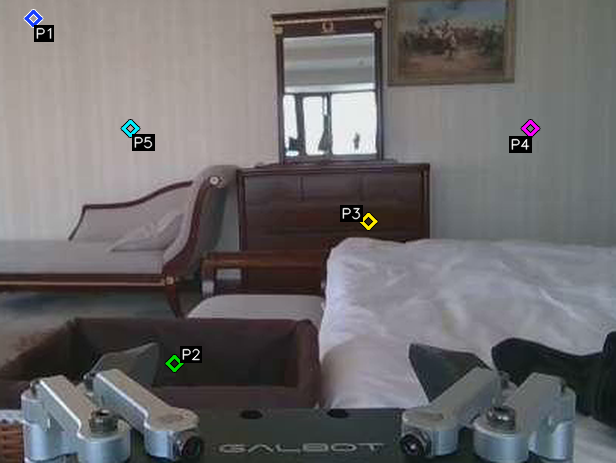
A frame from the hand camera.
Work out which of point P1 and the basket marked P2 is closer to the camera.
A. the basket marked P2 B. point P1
A
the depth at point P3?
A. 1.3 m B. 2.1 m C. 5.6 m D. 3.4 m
D
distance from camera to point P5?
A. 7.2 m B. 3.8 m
B
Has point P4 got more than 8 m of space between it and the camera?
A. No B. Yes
A
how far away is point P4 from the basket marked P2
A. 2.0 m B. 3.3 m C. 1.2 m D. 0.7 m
B
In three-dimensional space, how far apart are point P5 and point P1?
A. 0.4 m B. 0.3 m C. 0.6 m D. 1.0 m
D
